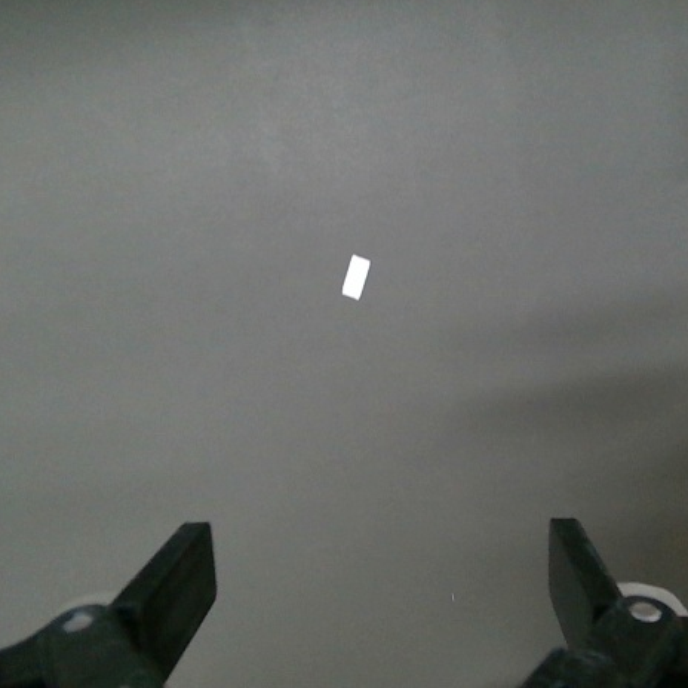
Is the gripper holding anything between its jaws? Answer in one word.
No
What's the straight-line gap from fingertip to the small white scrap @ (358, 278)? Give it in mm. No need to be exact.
388 mm
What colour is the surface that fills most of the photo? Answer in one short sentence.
The surface is grey.
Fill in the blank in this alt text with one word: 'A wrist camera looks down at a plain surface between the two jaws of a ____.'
Gripper
